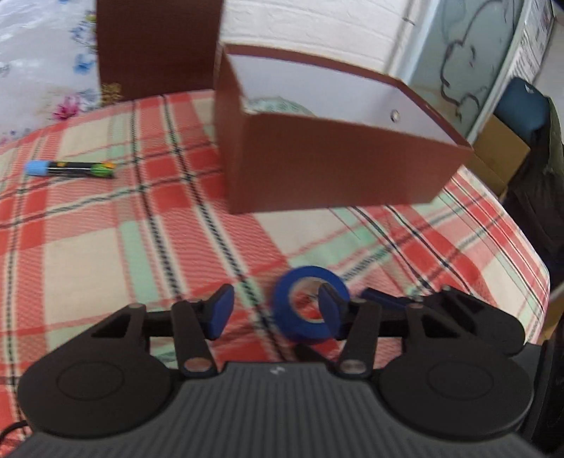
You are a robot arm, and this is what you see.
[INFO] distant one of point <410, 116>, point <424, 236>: point <410, 116>
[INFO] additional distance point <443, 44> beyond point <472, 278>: 13.8 inches
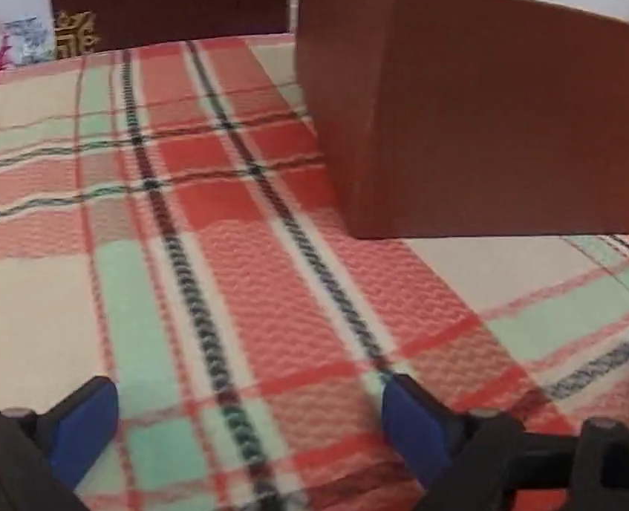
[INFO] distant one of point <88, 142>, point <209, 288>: point <88, 142>
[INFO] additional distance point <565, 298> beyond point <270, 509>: 3.1 inches
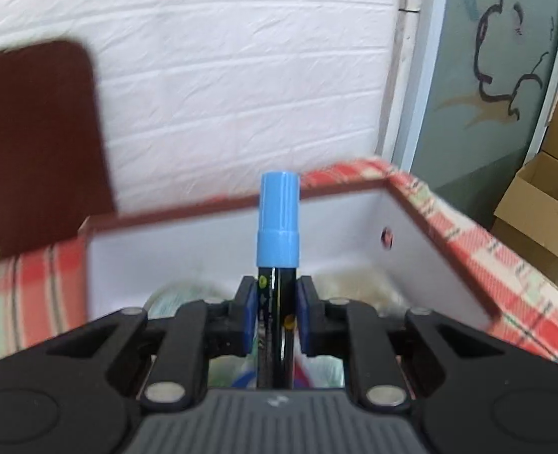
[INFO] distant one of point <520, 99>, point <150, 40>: point <520, 99>
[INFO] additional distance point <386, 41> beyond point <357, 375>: 20.1 inches
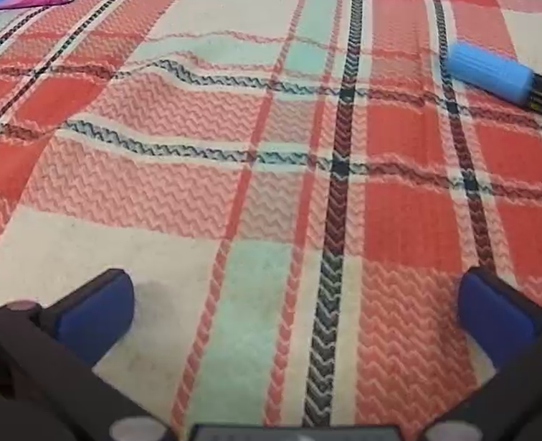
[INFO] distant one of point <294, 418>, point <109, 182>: point <109, 182>
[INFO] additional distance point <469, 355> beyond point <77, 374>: 2.3 inches
